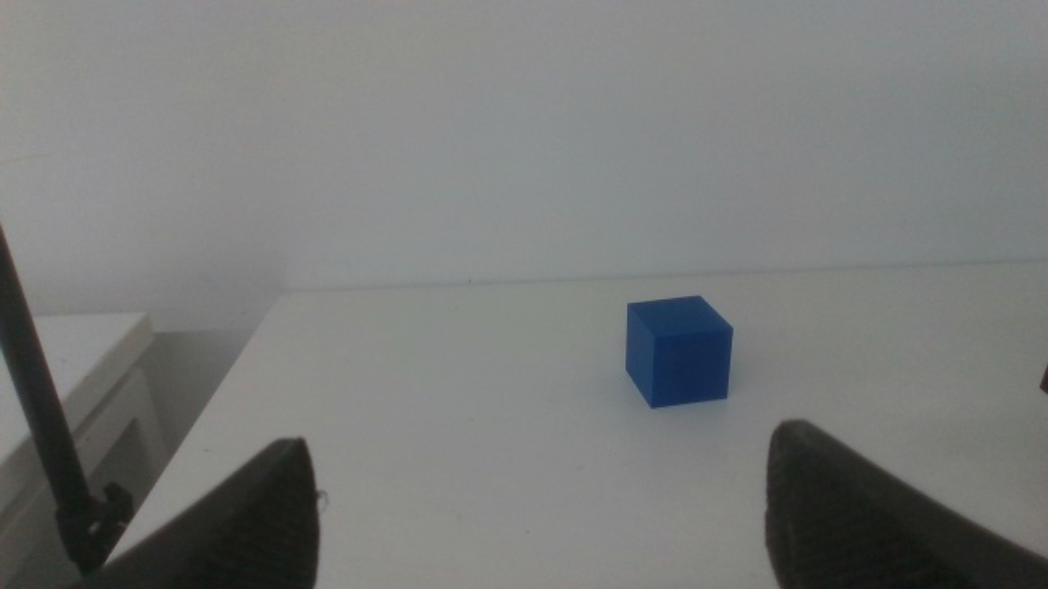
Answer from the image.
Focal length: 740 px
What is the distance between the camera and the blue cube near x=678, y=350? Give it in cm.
around 44.8cm
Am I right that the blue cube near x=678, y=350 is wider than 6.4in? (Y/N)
N
